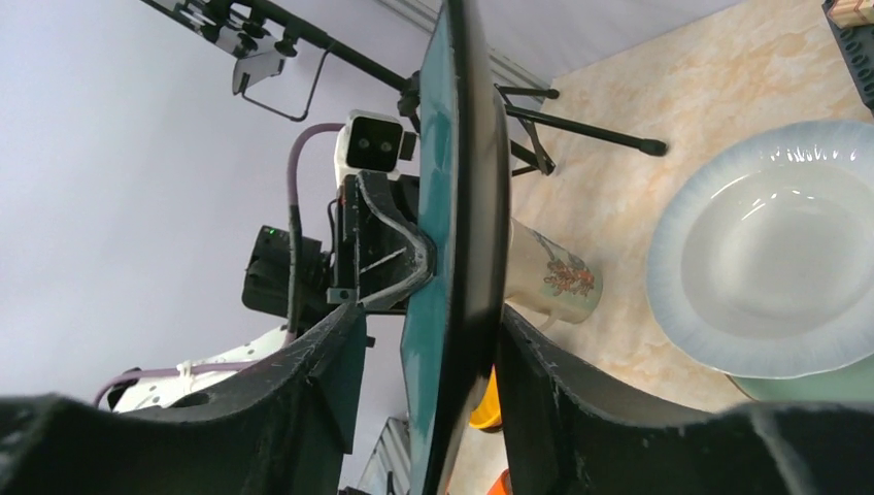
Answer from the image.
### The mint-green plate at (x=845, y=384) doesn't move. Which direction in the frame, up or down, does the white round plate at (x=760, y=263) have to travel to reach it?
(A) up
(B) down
B

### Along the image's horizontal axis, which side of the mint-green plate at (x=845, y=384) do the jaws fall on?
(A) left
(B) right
A

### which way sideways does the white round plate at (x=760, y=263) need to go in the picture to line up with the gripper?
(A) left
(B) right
A

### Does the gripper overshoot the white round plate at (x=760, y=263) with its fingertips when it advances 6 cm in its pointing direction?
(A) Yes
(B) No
B

